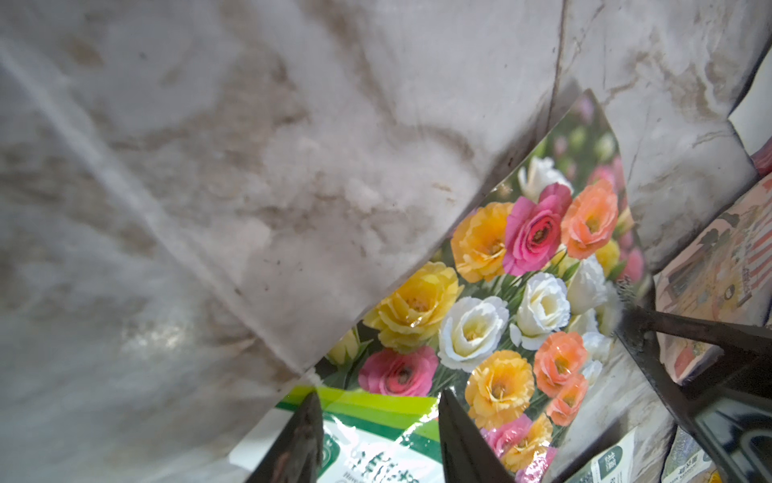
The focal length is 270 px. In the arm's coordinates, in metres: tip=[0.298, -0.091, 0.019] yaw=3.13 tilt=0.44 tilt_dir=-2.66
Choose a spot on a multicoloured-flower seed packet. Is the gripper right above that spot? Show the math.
Multicoloured-flower seed packet: pixel (500, 292)
Going straight down, the gripper lands at: (381, 405)
Gap right in the picture ~ 0.047 m
Gap up in the picture ~ 0.033 m
Picture right, in the arm's axes = (cos(yaw), sin(yaw)) = (cos(3.13), sin(3.13)) = (-1.000, 0.012)
Picture up, in the arm's axes = (-sin(yaw), cos(yaw)) = (-0.012, -1.000)
Move = gap right * picture right + gap up * picture up = 0.047 * (-1.000, 0.012) + 0.033 * (-0.012, -1.000) = (-0.047, -0.032) m
New position = tip + move = (0.298, -0.091) + (-0.047, -0.032) = (0.251, -0.123) m
Length of the move = sqrt((-0.047)**2 + (-0.032)**2) = 0.057 m
Lined up (within 0.02 m)? 0.057 >= 0.02, so no
